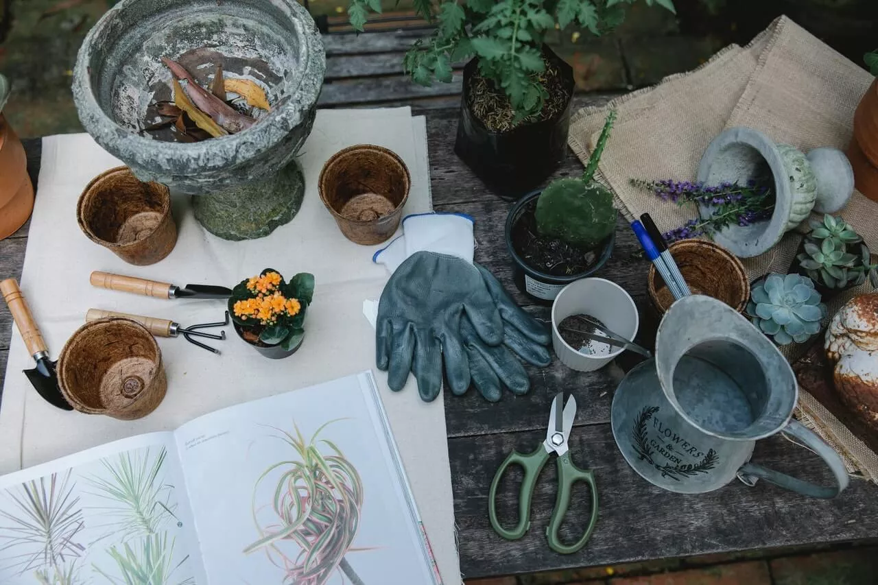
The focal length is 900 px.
Which one is deeper in the image, the grey rubber glove at (433,321) or the metal watering can at (712,404)? the grey rubber glove
In this picture, how far from the camera is the gardening glove at (514,319)? 103.8 cm
Does the metal watering can at (712,404) fit in 45 cm of space side to side? (Y/N) Y
Next: overall length of the garden scissors at (534,472). 16.7 cm
